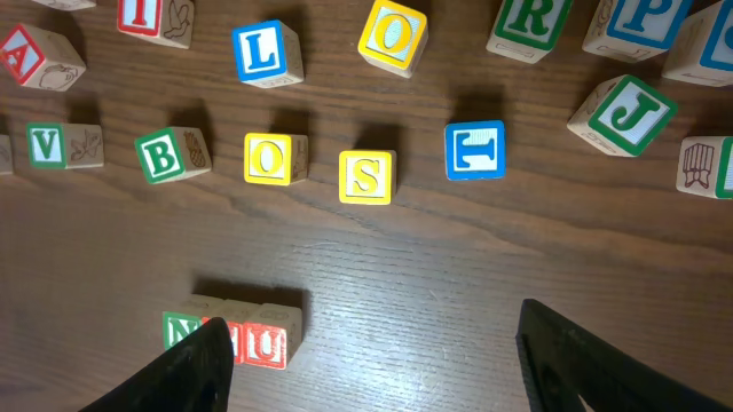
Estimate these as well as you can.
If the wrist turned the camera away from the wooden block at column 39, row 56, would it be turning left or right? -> right
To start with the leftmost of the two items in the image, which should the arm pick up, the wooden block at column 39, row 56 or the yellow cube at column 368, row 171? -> the wooden block
